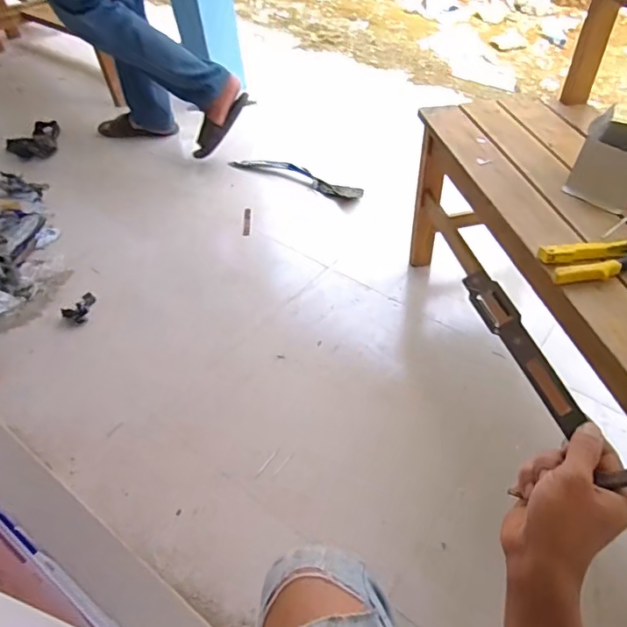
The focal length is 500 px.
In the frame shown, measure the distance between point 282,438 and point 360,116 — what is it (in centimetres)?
169.8

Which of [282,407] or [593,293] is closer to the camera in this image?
[593,293]

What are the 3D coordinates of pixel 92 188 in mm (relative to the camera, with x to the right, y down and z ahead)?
(-737, -421, 1780)

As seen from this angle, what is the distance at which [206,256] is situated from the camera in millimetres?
1482

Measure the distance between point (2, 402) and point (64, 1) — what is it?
3.689 ft

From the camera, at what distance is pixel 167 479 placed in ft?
3.274

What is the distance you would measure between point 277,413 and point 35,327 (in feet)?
2.156

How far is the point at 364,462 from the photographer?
3.337 ft

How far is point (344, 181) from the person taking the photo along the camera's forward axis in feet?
5.632

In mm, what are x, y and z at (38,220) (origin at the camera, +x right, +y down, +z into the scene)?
(-814, -278, 1593)

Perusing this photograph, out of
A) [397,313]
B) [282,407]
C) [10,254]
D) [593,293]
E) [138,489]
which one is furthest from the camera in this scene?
[10,254]

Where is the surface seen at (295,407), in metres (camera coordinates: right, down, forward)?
(-0.035, 0.207, 1.105)

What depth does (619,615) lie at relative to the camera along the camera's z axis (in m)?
0.744

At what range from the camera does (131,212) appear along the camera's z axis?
65.33 inches

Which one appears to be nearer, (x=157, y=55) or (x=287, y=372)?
(x=287, y=372)

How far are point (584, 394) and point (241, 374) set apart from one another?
30.37 inches

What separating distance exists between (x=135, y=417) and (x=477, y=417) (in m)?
0.729

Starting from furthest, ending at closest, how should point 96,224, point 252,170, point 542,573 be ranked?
1. point 252,170
2. point 96,224
3. point 542,573

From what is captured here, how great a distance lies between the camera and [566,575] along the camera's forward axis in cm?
32.6

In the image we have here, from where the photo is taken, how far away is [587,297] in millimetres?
686

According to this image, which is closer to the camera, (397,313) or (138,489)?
(138,489)

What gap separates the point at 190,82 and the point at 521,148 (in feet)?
3.914

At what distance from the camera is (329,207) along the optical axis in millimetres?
1611
